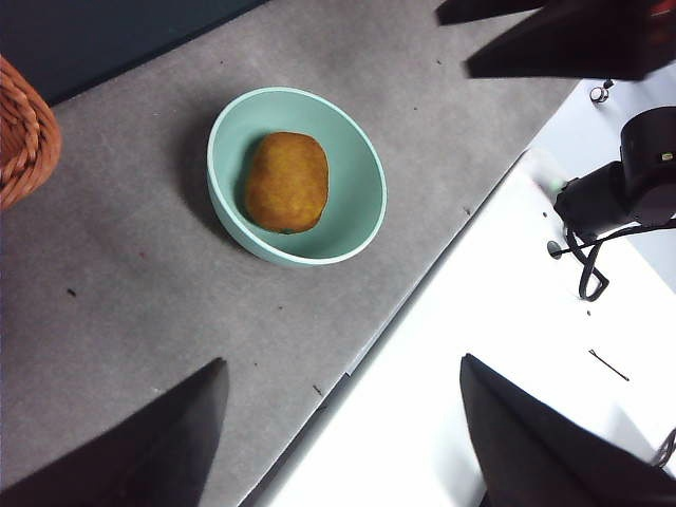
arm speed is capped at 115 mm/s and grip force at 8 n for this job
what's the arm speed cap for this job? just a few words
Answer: 115 mm/s
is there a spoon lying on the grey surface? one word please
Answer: no
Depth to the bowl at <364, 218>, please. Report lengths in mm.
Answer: approx. 327 mm
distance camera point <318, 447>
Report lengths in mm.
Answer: approx. 308 mm
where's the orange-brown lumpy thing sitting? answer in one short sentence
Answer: it's inside the mint-green bowl.
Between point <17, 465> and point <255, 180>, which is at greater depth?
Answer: point <255, 180>
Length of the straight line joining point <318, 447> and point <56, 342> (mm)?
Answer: approx. 165 mm
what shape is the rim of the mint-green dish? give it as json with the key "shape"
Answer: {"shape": "round"}
